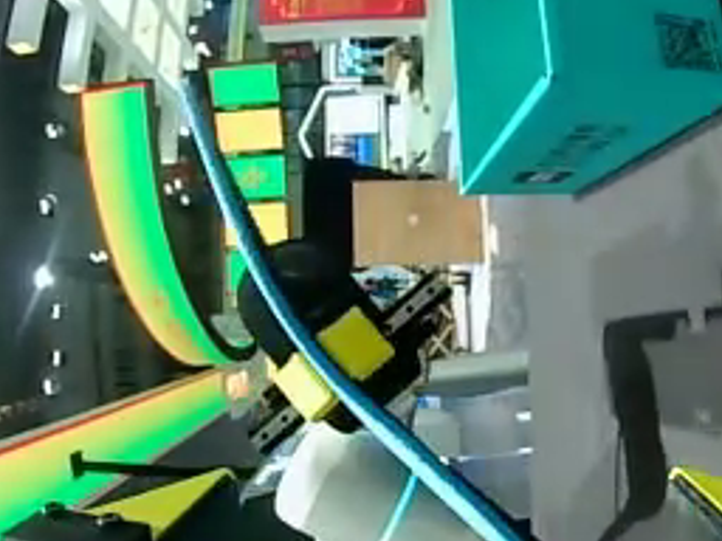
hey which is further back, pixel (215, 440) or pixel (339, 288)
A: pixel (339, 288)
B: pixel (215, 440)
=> B: pixel (215, 440)
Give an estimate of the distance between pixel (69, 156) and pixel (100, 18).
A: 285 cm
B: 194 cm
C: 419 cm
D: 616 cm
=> B: 194 cm
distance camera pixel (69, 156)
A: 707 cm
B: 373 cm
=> A: 707 cm
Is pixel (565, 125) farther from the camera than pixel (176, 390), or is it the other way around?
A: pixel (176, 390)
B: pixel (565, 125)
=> A: pixel (176, 390)
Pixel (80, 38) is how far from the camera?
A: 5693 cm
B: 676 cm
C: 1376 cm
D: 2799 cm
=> B: 676 cm
